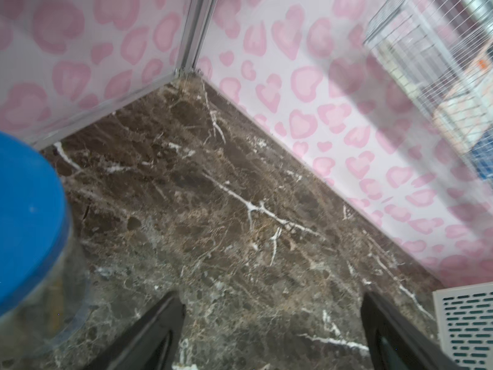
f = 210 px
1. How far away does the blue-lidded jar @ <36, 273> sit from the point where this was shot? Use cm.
7.0 centimetres
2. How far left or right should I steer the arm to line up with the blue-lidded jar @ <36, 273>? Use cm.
left 8.0 centimetres
